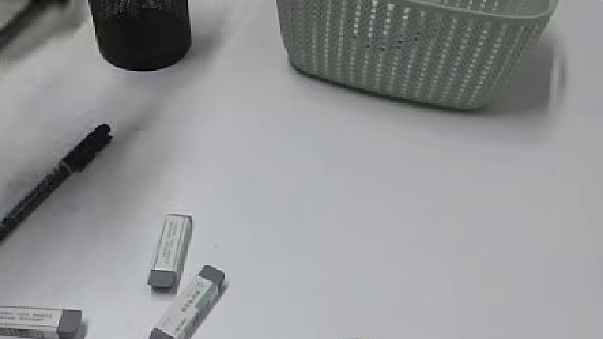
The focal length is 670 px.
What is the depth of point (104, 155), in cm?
46.0
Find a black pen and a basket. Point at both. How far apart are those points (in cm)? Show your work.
Black pen: at (98, 139), depth ≈ 46.1 cm
Basket: at (428, 30), depth ≈ 44.6 cm
Difference across the image ≈ 23.4 cm
Depth difference = 46.1 − 44.6 = 1.5 cm
Distance = √(difference across the image² + depth difference²) = √(23.4² + 1.5²) = 23.4 cm
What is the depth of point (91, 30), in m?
0.55
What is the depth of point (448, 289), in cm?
40.0
